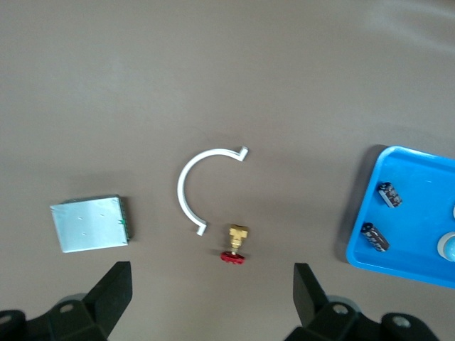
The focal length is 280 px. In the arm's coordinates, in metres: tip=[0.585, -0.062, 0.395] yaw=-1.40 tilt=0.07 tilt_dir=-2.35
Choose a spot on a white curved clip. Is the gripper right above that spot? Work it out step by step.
White curved clip: at (232, 154)
Where the gripper would land: (217, 176)
Offset right in the image ≈ 0.031 m
Offset up in the image ≈ 0.045 m
Image right, in the arm's axes = (cos(yaw), sin(yaw)) = (cos(-1.40), sin(-1.40)) = (0.170, -0.985)
Image up, in the arm's axes = (-sin(yaw), cos(yaw)) = (0.985, 0.170)
Move = offset right × image right + offset up × image up = 0.031 × (0.170, -0.985) + 0.045 × (0.985, 0.170) = (0.050, -0.023) m
Goal = tip + move = (0.585, -0.062) + (0.050, -0.023) = (0.635, -0.085) m
Distance to move = √(0.050² + (-0.023)²) = 0.055 m
Lined up (within 0.02 m)? 0.055 ≥ 0.02, so no
